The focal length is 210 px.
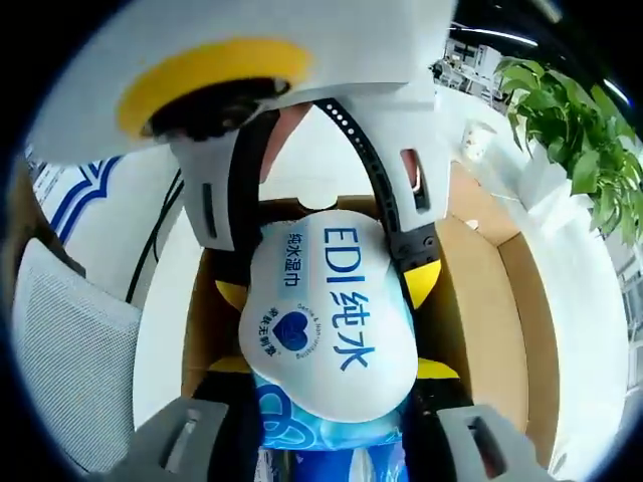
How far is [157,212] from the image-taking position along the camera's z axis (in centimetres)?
125.2

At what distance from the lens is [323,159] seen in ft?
1.05

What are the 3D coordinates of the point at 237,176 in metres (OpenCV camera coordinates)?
(-0.036, -0.031, 0.071)

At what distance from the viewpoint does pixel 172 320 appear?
0.18 m

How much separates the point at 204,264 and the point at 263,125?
94 mm

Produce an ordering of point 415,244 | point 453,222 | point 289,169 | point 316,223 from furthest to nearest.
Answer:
point 289,169, point 453,222, point 316,223, point 415,244

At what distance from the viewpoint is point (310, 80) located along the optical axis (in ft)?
0.13

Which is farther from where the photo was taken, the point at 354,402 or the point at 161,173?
the point at 161,173

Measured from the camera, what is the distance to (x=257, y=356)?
0.247ft

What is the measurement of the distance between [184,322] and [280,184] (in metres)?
0.22

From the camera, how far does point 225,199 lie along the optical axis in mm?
74

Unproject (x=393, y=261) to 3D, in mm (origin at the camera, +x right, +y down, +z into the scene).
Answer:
(29, 1, 97)

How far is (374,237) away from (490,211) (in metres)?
0.14

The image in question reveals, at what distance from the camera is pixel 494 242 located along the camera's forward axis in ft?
0.64

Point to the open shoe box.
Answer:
(482,301)

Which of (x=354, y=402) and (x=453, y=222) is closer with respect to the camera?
(x=354, y=402)

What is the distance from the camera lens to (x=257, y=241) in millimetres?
102
